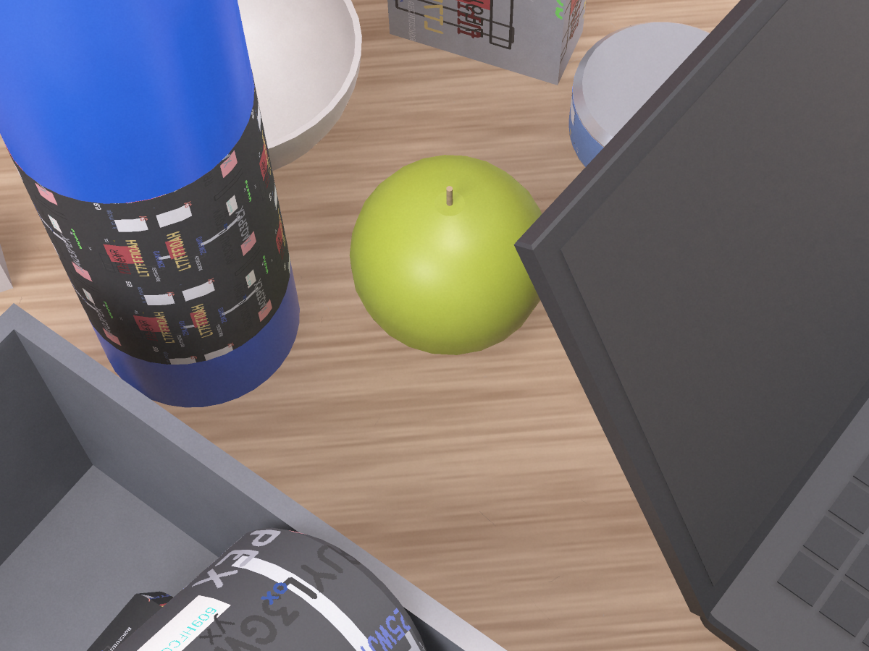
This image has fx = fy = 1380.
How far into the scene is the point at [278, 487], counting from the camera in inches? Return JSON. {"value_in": 22.5}
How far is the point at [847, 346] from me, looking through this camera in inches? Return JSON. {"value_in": 21.7}
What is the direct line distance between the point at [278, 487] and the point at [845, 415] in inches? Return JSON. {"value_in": 9.3}
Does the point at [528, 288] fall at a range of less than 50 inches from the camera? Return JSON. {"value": true}
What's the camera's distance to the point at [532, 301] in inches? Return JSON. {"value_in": 22.3}
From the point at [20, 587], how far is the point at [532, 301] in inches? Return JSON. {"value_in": 9.3}
